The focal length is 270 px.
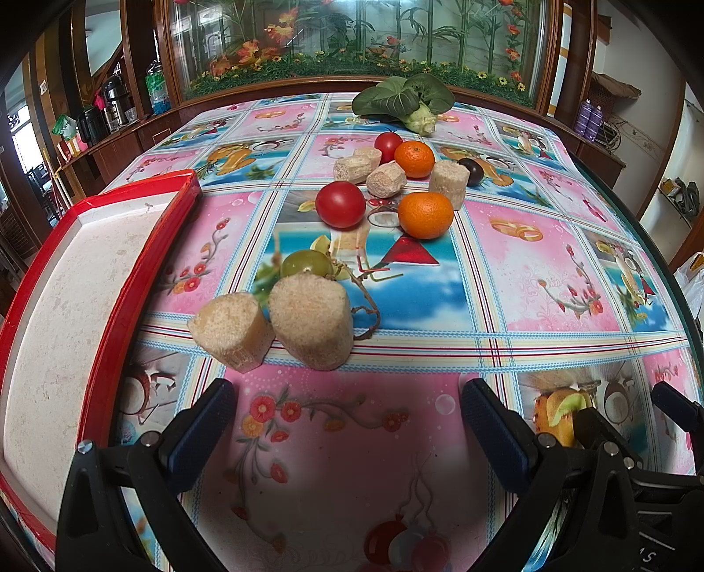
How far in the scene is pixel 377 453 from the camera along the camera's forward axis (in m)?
0.096

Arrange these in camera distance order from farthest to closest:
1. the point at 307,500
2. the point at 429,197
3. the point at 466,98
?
the point at 466,98 → the point at 429,197 → the point at 307,500

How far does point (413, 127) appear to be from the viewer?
29.4 cm

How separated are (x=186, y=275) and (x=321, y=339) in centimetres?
11.4

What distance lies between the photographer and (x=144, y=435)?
0.199ft

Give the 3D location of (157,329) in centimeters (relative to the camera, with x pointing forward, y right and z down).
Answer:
(12.8, -11.0, 1.5)

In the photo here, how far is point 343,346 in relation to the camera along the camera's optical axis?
0.108 m

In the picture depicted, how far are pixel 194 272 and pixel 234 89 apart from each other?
48.22 inches

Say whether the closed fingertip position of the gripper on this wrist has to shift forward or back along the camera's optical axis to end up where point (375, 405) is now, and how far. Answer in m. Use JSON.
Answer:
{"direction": "back", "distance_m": 0.022}

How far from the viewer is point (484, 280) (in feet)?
0.489

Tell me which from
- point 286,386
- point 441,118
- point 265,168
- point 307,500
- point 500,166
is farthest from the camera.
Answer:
point 441,118

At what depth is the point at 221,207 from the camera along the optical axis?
19.6 centimetres

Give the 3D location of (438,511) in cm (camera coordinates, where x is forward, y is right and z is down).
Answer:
(7.9, 3.6, 8.2)

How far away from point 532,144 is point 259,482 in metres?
0.557

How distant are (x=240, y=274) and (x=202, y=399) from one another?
85 millimetres

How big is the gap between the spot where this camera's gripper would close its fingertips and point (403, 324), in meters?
0.037

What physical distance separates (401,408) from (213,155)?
345 millimetres

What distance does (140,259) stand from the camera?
0.122m

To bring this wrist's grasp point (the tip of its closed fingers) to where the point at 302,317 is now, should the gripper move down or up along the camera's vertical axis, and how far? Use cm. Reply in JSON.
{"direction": "up", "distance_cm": 3.0}

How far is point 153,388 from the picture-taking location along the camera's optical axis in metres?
0.107

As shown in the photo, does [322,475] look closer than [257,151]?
Yes

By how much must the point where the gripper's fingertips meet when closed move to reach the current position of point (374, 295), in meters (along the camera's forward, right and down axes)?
(0.012, 0.014, -0.039)

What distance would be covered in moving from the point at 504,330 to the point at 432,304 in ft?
0.143

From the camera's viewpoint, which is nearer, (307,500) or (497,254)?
(307,500)

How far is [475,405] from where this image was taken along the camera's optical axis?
0.092 m

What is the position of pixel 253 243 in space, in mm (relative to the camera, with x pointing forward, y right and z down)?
(168, -62, -39)

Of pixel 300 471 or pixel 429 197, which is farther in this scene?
pixel 429 197
